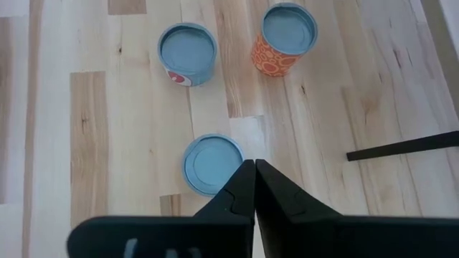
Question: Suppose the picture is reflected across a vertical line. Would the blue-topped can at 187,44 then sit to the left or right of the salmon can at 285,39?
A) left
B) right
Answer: B

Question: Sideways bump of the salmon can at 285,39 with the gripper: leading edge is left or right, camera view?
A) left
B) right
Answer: B

